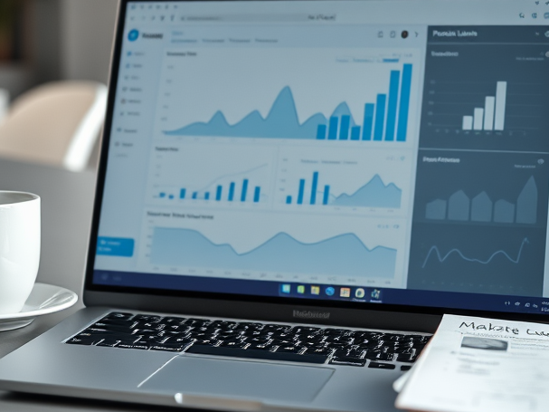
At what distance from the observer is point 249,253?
33.0 inches

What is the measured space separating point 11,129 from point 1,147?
48mm

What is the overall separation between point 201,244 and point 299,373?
20 centimetres

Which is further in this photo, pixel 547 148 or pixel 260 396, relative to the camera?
pixel 547 148

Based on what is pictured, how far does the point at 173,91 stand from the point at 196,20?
7 cm

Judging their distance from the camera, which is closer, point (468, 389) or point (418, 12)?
point (468, 389)

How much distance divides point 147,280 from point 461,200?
10.6 inches

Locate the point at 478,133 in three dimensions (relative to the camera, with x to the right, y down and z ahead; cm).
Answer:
(16, -6, 80)

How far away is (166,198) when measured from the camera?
2.85 ft

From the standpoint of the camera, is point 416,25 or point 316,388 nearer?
point 316,388

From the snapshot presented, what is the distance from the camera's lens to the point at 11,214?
31.4 inches

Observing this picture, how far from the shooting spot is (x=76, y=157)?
215 centimetres

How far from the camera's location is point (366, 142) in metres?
0.83

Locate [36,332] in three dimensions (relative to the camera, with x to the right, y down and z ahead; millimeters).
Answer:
(-194, 103, 820)

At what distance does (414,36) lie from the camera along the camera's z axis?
83cm

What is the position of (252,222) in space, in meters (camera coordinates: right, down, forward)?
(-0.02, 0.01, 0.84)

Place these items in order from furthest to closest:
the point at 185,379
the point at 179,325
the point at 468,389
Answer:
the point at 179,325 → the point at 185,379 → the point at 468,389

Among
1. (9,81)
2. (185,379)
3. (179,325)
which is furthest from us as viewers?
(9,81)

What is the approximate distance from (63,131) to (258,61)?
1469 millimetres

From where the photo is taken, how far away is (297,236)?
83 centimetres

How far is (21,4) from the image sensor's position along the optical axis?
17.7ft

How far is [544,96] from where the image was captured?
79cm

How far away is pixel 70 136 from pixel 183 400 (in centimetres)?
167
